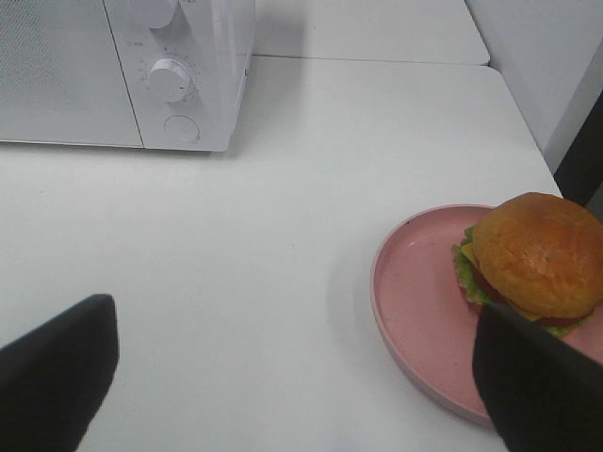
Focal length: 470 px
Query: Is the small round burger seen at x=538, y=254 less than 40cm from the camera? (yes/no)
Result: yes
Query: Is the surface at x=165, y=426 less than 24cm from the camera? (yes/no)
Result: no
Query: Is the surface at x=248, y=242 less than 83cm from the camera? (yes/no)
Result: yes
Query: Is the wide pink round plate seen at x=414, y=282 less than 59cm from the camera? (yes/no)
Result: yes
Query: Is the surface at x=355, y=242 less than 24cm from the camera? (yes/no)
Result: no
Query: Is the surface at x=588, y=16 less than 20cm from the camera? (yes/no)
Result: no
